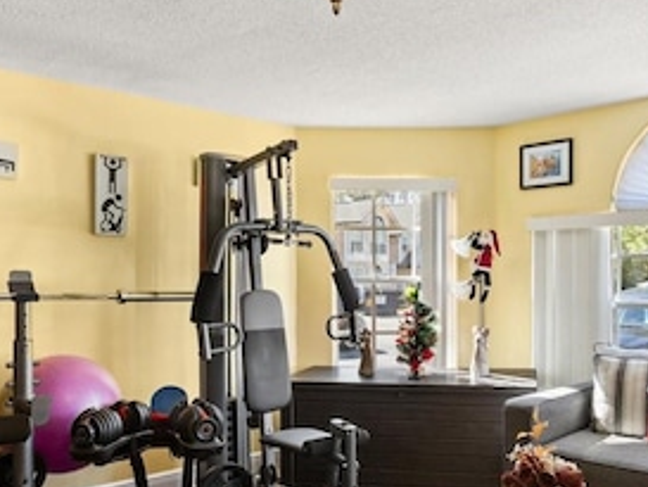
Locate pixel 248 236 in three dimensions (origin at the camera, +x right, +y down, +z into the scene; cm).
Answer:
(-40, -3, 390)

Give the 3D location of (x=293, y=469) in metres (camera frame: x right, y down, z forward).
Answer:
(-0.17, 1.41, 4.22)

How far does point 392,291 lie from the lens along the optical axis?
15.7 ft

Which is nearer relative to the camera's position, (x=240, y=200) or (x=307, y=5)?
(x=307, y=5)

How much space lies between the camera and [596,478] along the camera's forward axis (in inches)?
116

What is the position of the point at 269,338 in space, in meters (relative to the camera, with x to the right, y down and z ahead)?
(-0.27, 0.51, 3.68)

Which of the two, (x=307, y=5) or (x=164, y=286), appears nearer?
(x=307, y=5)

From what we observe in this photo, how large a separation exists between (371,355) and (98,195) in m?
1.83

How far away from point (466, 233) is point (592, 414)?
163 cm

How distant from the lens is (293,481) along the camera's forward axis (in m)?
4.20

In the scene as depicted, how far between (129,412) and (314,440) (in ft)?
2.87

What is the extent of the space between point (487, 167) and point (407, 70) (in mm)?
1430

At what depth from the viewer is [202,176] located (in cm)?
399

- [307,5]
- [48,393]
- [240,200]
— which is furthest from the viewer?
[240,200]

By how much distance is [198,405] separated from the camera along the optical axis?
3.31 m

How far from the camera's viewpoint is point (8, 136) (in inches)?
151

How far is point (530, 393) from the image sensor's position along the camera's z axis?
12.2ft

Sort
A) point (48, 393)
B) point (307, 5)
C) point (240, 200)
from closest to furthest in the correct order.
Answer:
point (307, 5), point (48, 393), point (240, 200)

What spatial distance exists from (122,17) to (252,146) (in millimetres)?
1755

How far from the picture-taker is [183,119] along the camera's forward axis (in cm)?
440

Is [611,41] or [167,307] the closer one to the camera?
[611,41]

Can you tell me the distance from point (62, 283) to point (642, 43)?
322 centimetres

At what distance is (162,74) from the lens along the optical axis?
3.78 meters
